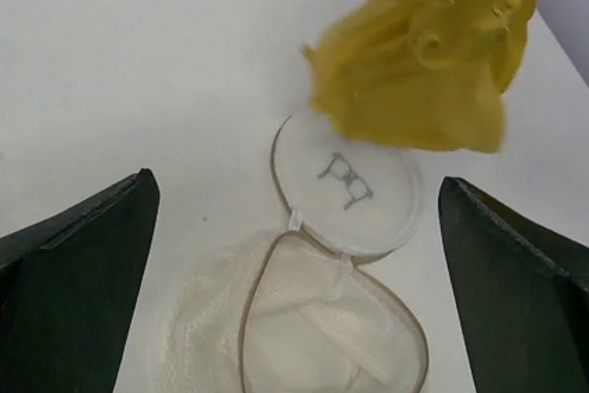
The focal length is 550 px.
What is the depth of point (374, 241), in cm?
51.5
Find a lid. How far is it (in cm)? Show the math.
Location: (353, 190)
Edges: (273, 159), (414, 220)
Size in the image = √((414 − 273)² + (220 − 159)²) = 154 px
True size ≈ 15.5 cm
Distance = focal length × true size / size in the image = 550 × 15.5 / 154 = 55.4 cm
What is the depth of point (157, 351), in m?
0.394
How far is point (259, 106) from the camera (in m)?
0.528
